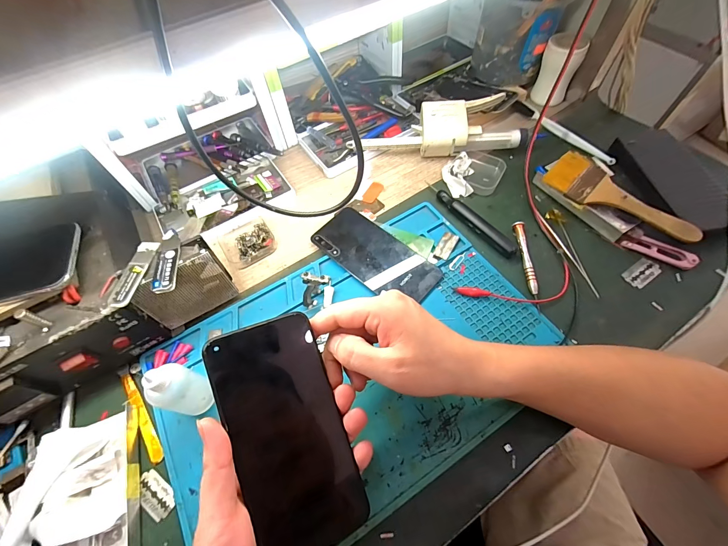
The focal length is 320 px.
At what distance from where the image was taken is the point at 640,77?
97.9 centimetres

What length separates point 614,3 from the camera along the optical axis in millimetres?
412

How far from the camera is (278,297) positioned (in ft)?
1.200

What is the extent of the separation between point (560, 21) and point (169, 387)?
67.2 centimetres

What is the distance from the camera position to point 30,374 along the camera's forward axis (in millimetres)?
275

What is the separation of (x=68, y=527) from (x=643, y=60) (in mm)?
1523

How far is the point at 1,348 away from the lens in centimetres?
25.9

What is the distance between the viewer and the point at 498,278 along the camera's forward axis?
36.2cm

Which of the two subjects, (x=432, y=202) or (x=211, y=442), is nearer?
(x=211, y=442)

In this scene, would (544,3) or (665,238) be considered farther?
(544,3)

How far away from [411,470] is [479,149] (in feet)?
1.331

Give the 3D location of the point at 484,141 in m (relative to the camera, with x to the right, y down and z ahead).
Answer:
(0.167, -0.182, 0.442)

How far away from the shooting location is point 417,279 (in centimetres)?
36.4

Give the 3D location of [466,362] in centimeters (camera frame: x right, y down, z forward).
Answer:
(7.3, 6.4, 22.9)

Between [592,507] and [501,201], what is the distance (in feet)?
1.413

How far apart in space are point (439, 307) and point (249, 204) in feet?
0.960

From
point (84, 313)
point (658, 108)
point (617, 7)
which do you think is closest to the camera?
point (84, 313)

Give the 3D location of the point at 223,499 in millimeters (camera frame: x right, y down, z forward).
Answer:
(-84, 136, 192)

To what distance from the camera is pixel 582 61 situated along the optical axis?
18.39 inches

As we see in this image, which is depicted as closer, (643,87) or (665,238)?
(665,238)

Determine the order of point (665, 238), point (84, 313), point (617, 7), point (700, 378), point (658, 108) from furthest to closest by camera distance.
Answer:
point (658, 108), point (617, 7), point (665, 238), point (84, 313), point (700, 378)

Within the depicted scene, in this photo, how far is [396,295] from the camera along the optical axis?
0.238 metres

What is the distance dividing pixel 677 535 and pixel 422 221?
3.569 ft
